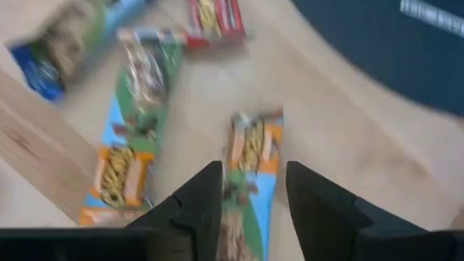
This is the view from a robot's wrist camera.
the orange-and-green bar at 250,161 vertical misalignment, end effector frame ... 2.4 cm down
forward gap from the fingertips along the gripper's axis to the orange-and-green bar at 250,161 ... 5.4 cm
